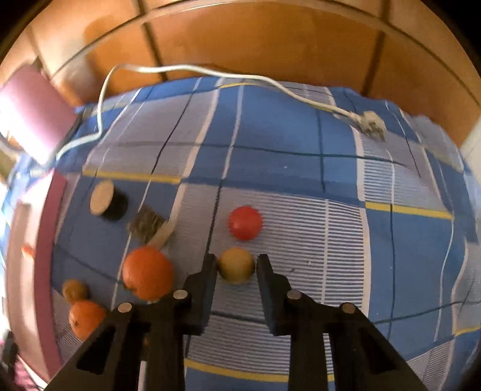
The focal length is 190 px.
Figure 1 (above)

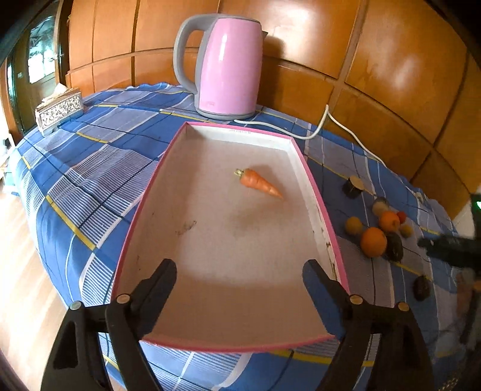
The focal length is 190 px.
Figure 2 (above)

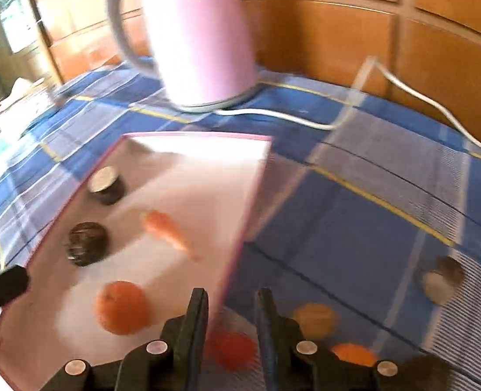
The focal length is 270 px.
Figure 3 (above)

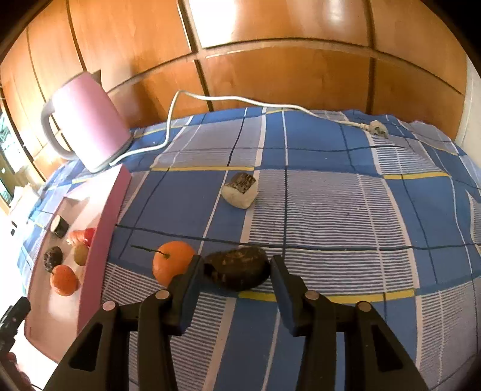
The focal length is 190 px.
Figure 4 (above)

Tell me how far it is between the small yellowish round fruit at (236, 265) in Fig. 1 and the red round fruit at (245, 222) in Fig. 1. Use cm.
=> 3.2
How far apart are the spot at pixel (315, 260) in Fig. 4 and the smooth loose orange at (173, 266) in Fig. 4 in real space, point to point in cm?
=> 11.5
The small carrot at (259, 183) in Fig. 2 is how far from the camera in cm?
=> 22.1
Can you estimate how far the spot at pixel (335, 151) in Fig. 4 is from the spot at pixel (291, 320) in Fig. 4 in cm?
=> 24.1
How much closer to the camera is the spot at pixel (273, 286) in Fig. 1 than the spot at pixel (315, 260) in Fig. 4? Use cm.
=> 5.8
